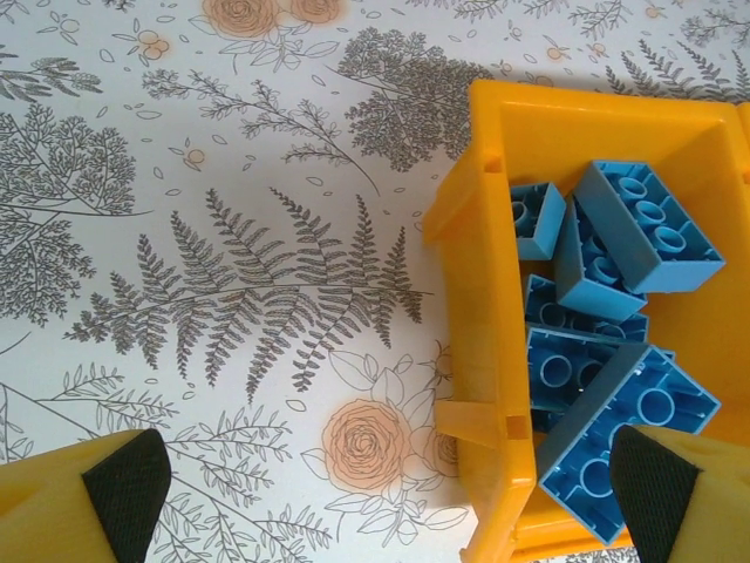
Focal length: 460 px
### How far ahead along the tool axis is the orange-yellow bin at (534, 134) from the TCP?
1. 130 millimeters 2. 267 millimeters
1.

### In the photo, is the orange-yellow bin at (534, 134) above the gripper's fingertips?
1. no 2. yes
2.

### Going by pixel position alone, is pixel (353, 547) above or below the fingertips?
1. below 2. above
1.

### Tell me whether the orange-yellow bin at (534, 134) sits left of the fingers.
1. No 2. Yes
1.

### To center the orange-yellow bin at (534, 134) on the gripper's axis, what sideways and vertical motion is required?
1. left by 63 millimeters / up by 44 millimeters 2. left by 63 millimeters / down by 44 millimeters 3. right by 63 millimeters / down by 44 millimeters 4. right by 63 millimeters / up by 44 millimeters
4.

